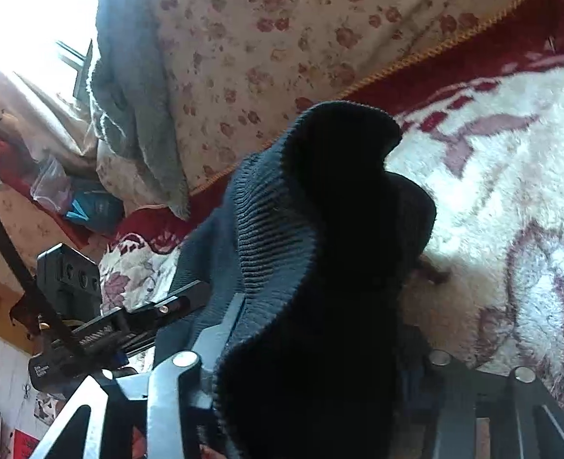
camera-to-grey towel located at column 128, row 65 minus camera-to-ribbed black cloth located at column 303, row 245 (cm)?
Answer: 42.9 centimetres
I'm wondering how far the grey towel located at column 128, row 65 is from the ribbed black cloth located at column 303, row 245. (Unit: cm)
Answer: 65.3 centimetres
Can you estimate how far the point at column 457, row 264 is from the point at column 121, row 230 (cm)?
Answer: 92.7 centimetres
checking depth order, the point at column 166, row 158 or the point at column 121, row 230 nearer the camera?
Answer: the point at column 166, row 158
